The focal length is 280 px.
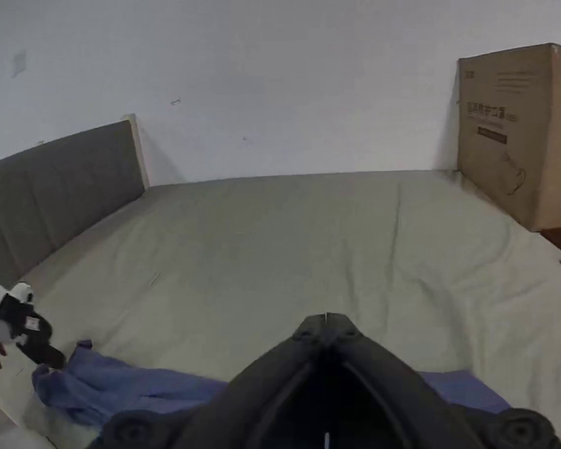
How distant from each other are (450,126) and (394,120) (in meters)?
0.255

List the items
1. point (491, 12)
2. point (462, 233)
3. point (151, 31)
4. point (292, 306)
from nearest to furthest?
1. point (292, 306)
2. point (462, 233)
3. point (491, 12)
4. point (151, 31)

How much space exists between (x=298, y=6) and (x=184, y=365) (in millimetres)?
1218

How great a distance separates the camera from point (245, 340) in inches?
16.40

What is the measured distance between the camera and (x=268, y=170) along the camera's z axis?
124.1 cm

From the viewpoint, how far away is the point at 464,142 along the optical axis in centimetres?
94.6

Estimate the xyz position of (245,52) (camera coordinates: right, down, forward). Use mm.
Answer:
(-167, -711, 1029)

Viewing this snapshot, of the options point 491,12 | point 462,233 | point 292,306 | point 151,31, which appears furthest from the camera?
point 151,31

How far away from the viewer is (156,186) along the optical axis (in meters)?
1.356

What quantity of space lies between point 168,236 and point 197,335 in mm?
438

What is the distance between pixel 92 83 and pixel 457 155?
1.882m

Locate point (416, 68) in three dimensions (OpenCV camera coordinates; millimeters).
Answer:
(533, -632, 920)

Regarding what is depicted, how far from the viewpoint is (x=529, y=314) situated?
1.072 feet

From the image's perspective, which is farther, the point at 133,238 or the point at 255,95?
the point at 255,95

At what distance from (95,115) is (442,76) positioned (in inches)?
68.26

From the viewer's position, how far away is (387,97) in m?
1.003

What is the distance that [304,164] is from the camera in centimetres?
119.8

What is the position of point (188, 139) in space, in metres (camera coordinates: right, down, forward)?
(-0.441, -0.390, 1.246)

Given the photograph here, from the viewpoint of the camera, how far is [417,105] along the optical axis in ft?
3.241

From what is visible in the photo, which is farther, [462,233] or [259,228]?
[259,228]

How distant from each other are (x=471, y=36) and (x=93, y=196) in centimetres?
169.4

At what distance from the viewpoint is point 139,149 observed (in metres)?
1.296
